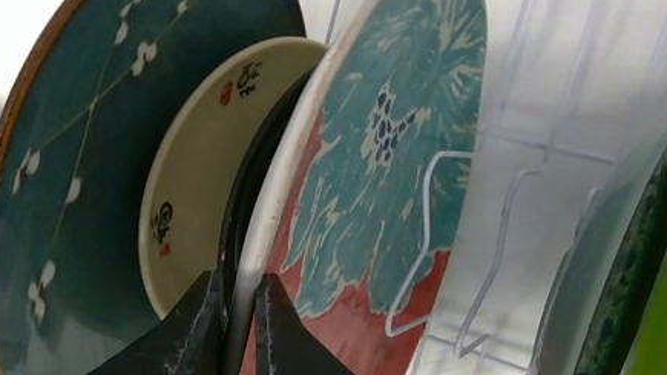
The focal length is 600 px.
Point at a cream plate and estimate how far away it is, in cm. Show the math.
Position in the image: (212, 172)
Edges: (145, 287), (271, 39)
Size in pixels = √((271 − 145)² + (287 − 39)²) = 278 px
Real size ≈ 11.5 cm
Depth = focal length × real size / size in pixels = 600 × 11.5 / 278 = 24.8 cm
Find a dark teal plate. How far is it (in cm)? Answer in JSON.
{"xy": [112, 140], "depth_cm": 22.2}
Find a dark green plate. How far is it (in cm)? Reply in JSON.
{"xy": [618, 262], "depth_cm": 17.5}
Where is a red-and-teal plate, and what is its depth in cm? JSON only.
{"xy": [388, 155], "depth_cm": 21.7}
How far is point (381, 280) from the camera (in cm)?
25.0
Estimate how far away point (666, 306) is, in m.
0.178
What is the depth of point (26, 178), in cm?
17.6
